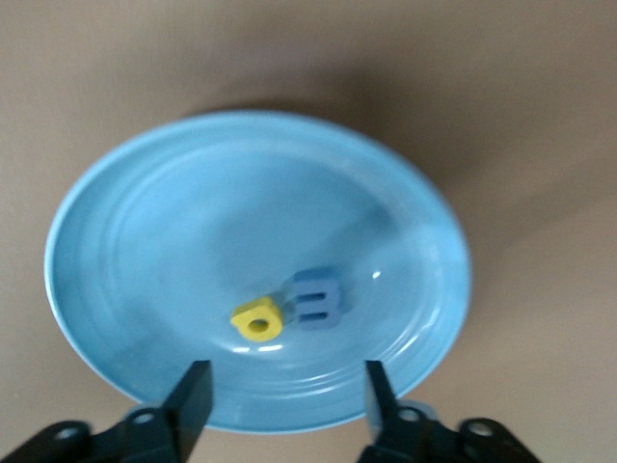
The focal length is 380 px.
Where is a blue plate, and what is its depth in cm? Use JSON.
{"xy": [193, 222], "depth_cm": 17.6}
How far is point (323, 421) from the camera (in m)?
0.23
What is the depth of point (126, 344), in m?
0.20
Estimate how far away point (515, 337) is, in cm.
23.0
